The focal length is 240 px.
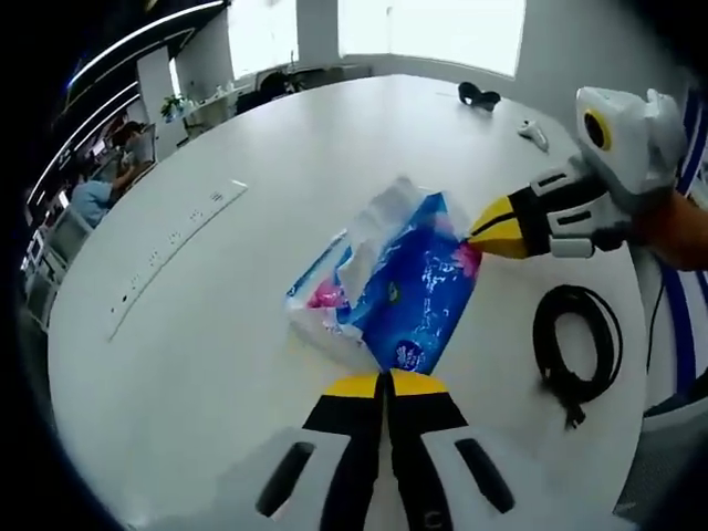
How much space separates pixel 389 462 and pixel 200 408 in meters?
0.141

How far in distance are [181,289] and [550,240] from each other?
1.051 ft

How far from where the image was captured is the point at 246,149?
0.365 m

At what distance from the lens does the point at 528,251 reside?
0.459 ft

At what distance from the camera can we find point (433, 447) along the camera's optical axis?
55mm

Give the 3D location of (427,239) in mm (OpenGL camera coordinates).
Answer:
(38, 25, -168)

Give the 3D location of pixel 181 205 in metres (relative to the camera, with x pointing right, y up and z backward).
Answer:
(-0.312, 0.109, -0.267)

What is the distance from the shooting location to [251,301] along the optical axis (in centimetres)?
17.3

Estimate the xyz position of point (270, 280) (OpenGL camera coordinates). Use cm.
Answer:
(-9.0, -0.6, -18.6)

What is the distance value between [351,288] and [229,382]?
0.386 ft

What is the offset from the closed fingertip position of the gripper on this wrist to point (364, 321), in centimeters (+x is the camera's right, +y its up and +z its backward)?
(-0.4, 2.4, -0.2)

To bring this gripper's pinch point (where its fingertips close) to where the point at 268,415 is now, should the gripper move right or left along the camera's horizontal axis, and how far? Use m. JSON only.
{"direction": "left", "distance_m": 0.069}

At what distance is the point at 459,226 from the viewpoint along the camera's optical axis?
184 mm

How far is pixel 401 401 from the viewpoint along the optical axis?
8.4cm

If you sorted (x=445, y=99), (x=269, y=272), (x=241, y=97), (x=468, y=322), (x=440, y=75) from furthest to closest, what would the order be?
(x=241, y=97), (x=440, y=75), (x=445, y=99), (x=269, y=272), (x=468, y=322)

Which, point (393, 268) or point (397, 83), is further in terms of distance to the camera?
point (397, 83)

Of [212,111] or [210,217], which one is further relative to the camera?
[212,111]

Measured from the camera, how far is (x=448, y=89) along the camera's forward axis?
835mm

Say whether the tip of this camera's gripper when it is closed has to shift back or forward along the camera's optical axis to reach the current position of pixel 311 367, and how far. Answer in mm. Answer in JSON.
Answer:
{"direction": "forward", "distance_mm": 20}

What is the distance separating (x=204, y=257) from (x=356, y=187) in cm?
19.3

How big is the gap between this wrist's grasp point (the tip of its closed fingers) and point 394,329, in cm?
2.5

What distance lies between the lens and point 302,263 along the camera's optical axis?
196 millimetres

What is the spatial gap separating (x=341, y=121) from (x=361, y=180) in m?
0.274

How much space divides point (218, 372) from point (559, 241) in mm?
257

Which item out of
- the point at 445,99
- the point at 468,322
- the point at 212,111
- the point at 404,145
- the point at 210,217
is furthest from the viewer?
the point at 212,111

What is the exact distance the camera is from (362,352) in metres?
0.151
